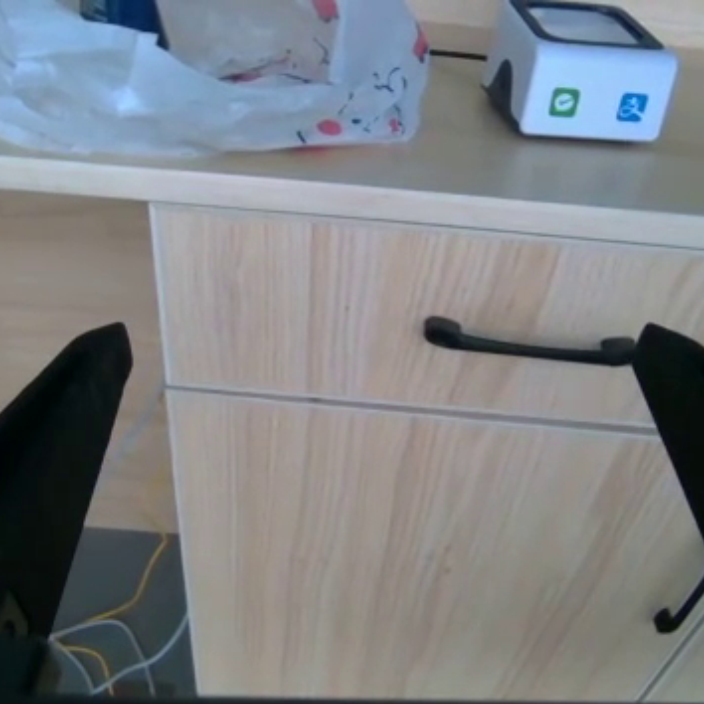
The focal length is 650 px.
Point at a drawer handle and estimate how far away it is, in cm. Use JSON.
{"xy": [444, 335], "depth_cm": 38.6}
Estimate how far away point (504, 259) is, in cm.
36.6
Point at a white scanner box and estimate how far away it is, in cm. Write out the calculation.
Location: (581, 68)
Opposite edges: (489, 65), (675, 76)
Apparent span = sqrt((675 - 489)^2 + (76 - 65)^2) = 186 px
Physical span ≈ 12.4 cm
Distance from the camera = focal length * physical span / apparent span = 650 * 12.4 / 186 = 43.3 cm
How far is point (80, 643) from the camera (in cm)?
110.3
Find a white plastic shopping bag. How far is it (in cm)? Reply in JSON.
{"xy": [311, 50], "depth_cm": 50.2}
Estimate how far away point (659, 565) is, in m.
0.537
